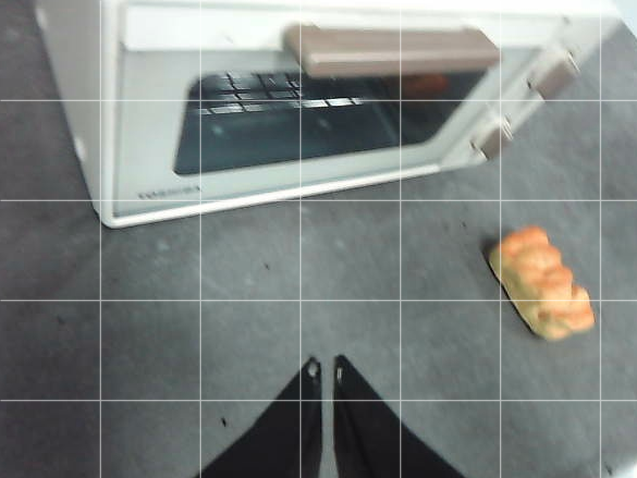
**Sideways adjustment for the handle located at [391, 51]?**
right: 32 mm

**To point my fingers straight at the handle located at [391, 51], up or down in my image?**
up

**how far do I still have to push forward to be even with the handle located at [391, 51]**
about 155 mm

